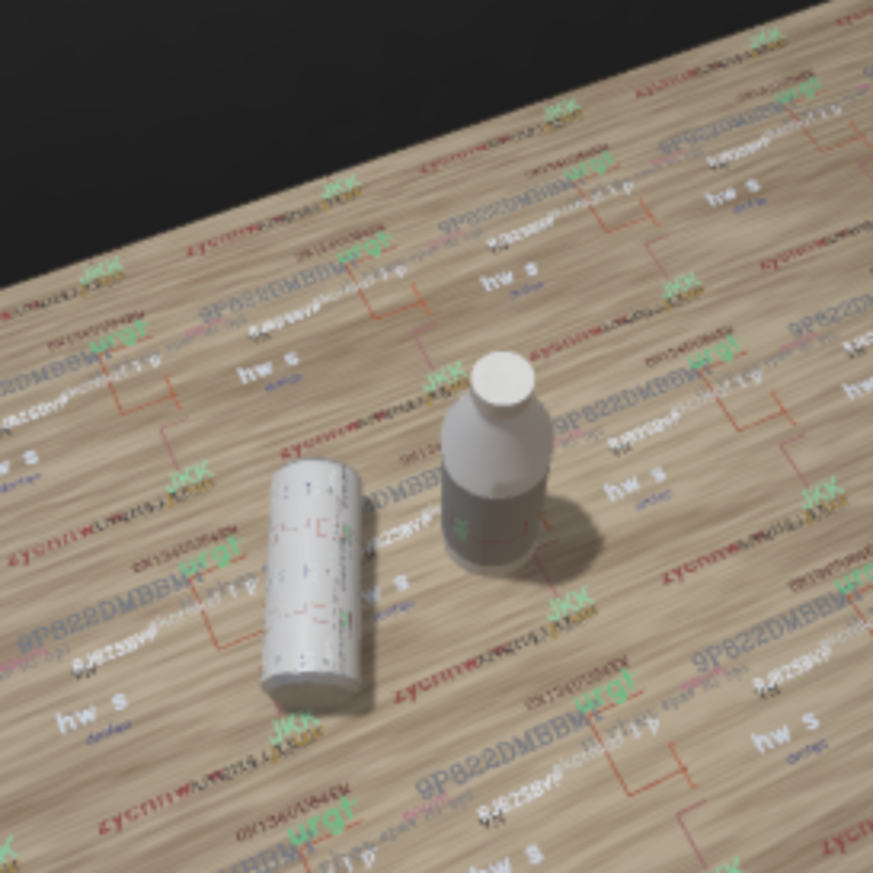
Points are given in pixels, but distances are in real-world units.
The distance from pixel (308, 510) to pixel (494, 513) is 107 mm.
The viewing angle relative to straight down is 30 deg.
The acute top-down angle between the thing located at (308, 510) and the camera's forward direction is 1 deg.
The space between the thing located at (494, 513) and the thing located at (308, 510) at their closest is 46 mm.
